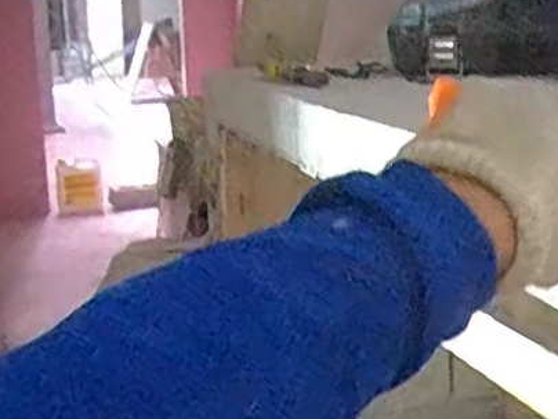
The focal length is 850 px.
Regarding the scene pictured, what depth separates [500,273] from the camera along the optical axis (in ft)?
1.078

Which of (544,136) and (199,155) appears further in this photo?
(199,155)

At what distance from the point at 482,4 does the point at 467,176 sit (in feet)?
2.766

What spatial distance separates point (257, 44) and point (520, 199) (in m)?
1.092

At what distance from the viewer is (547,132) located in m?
0.352

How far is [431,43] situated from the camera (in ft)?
3.692

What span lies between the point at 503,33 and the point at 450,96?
2.529ft

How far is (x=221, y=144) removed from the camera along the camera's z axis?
1.355 metres

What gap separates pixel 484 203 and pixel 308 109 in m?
0.577

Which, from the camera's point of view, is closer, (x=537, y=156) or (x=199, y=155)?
(x=537, y=156)

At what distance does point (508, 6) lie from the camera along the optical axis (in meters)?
1.100

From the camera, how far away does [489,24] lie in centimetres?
111.5

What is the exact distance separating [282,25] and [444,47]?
36.0cm

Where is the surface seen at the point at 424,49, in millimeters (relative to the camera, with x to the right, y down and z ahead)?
(194, -213, 1128)

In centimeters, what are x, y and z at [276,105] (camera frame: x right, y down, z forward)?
(-0.2, -12.3, 101.0)

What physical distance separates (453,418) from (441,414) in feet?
0.088

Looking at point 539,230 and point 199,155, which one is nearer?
point 539,230

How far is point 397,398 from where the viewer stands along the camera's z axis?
5.010 ft

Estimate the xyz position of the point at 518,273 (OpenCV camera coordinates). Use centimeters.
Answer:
(9.3, 2.5, 33.2)

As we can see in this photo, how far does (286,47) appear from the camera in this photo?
1426 millimetres

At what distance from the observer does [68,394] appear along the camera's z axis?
0.234 m
